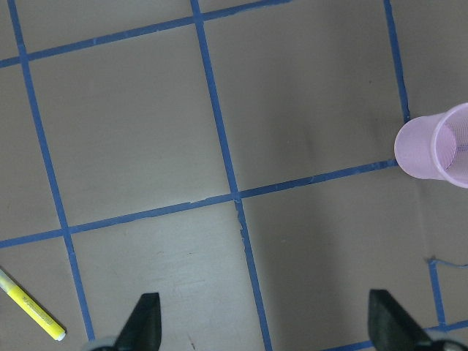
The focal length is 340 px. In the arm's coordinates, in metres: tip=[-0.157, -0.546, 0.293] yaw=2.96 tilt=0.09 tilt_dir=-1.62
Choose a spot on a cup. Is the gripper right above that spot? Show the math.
Cup: at (434, 145)
Spot straight below the gripper: (250, 214)
Error right in the image ≈ 0.191 m
Error up in the image ≈ 0.082 m
Image right, in the arm's axes = (cos(yaw), sin(yaw)) = (cos(2.96), sin(2.96)) = (-0.984, 0.181)
Image up, in the arm's axes = (-sin(yaw), cos(yaw)) = (-0.181, -0.984)
Move = error right × image right + error up × image up = 0.191 × (-0.984, 0.181) + 0.082 × (-0.181, -0.984) = (-0.203, -0.046) m
Target = tip + move = (-0.157, -0.546) + (-0.203, -0.046) = (-0.360, -0.592) m
Length of the move = √((-0.203)² + (-0.046)²) = 0.208 m
Lined up (within 0.02 m)? 0.208 ≥ 0.02, so no
